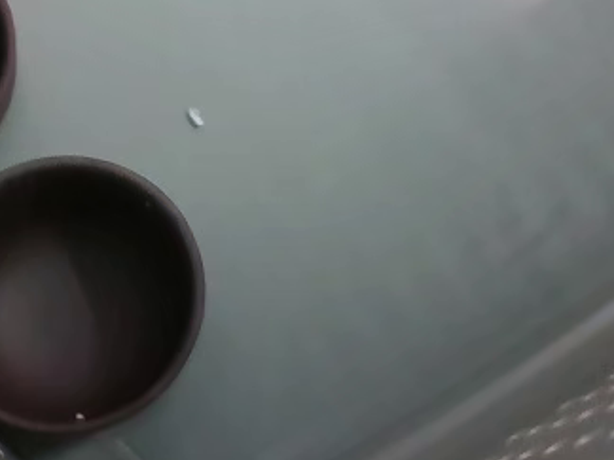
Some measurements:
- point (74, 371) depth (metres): 0.21
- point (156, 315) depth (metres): 0.21
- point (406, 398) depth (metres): 0.22
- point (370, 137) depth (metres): 0.23
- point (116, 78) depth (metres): 0.23
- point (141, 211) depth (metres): 0.21
